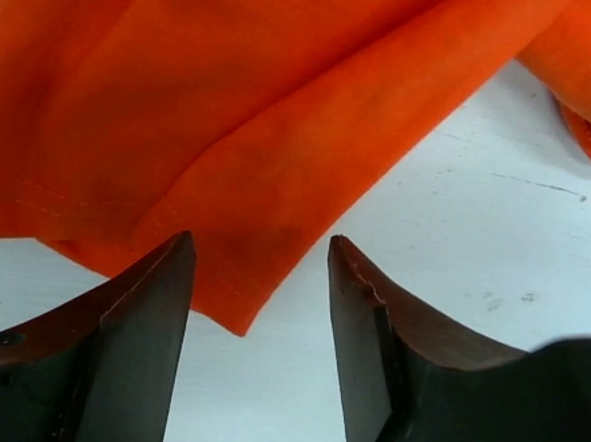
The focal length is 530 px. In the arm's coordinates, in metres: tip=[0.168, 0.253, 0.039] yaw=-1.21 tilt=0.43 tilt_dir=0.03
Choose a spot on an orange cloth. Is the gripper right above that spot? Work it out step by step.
Orange cloth: at (223, 42)
Where the gripper would land: (255, 224)
Error right in the picture ~ -0.007 m
Error up in the picture ~ 0.057 m
Picture right, in the arm's axes = (cos(yaw), sin(yaw)) = (cos(-1.21), sin(-1.21)) = (0.353, -0.936)
Picture up, in the arm's axes = (-sin(yaw), cos(yaw)) = (0.936, 0.353)
Move = error right * picture right + error up * picture up = -0.007 * (0.353, -0.936) + 0.057 * (0.936, 0.353) = (0.051, 0.027) m
Target = tip + move = (0.168, 0.253) + (0.051, 0.027) = (0.219, 0.280) m
Length of the move = sqrt(0.051**2 + 0.027**2) = 0.058 m
Lined up (within 0.02 m)? 0.058 >= 0.02, so no
